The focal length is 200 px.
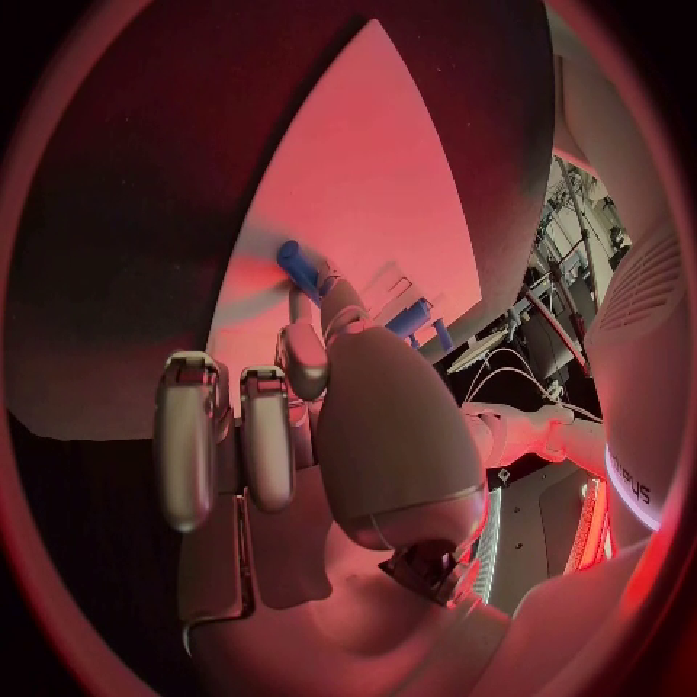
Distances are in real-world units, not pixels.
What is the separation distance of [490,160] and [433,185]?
5.5cm

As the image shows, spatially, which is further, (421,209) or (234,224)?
(421,209)

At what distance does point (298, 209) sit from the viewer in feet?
0.293

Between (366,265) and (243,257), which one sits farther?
(366,265)

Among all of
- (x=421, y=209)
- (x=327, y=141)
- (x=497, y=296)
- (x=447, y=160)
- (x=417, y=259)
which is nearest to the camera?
(x=327, y=141)

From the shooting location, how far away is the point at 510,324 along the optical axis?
3.592 feet

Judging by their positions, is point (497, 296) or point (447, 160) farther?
point (497, 296)

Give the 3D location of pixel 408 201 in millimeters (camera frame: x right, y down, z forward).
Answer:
(42, -75, 107)

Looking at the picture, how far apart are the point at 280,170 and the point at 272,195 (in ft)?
0.036

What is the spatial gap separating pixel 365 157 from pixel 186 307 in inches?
5.11

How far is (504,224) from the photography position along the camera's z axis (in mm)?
158

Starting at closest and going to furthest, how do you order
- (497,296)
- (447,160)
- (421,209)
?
(447,160) < (421,209) < (497,296)

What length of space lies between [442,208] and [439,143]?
45 millimetres

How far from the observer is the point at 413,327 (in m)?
0.188

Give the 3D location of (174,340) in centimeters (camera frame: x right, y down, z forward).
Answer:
(-13.3, -0.5, 12.1)

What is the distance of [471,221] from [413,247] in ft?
0.217

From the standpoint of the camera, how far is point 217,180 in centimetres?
6.4

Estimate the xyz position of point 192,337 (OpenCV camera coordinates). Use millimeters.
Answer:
(-118, -7, 127)

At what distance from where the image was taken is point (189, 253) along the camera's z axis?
0.268 feet

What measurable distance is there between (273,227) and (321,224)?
0.027 metres

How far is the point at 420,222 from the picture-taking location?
0.406 ft

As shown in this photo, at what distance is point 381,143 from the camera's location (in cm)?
7.5

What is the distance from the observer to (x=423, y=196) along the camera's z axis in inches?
4.19
